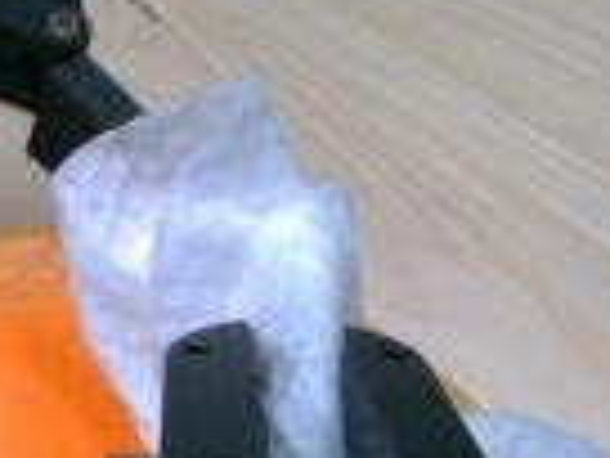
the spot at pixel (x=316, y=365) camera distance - 101 mm
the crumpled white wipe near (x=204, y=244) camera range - 119 mm
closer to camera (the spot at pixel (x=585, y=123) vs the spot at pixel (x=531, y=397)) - the spot at pixel (x=531, y=397)
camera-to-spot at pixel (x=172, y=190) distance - 128 mm
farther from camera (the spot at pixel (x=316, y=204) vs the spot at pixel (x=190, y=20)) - the spot at pixel (x=190, y=20)
